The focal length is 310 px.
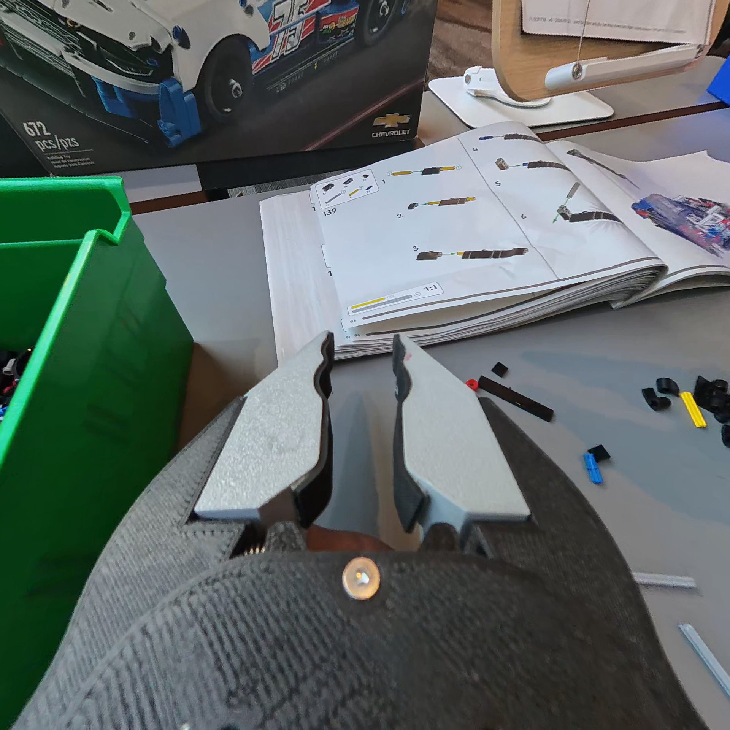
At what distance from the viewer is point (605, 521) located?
0.537 ft

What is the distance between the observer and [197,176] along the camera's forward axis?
31.3 centimetres

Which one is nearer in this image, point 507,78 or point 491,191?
point 491,191

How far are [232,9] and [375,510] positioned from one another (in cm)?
38.9

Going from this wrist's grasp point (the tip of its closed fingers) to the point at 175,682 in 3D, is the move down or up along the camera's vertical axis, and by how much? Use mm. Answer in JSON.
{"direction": "down", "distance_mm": 56}

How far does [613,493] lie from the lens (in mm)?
171

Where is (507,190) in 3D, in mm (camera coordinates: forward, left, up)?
(248, -116, 141)

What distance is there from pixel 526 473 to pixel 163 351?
17.6 cm

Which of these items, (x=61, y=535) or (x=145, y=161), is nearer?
(x=61, y=535)

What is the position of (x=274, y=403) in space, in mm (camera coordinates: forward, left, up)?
(91, 27, -11)

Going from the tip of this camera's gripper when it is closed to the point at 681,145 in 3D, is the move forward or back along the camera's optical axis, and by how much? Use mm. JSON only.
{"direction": "forward", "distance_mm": 234}

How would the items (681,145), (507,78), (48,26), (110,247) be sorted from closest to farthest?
(110,247) < (48,26) < (507,78) < (681,145)

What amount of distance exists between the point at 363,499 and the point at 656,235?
0.979 feet

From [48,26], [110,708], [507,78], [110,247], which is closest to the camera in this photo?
[110,708]

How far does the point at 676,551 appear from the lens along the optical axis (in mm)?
157

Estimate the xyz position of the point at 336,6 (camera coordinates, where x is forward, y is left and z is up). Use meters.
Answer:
(0.261, 0.024, 0.305)

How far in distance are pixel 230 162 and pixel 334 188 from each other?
0.133m

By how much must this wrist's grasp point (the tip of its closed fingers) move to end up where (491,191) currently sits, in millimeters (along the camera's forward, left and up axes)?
(98, -104, 127)

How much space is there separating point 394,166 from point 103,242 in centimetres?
25.1

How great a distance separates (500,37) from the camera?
271mm

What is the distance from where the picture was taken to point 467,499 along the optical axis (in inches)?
2.59

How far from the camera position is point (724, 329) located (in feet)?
0.770

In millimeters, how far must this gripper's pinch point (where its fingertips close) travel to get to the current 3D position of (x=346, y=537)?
103

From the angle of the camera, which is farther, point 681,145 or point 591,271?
point 681,145

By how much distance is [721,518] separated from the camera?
0.545ft

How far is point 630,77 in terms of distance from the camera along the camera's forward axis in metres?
0.327

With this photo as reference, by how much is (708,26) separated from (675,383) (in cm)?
44.9
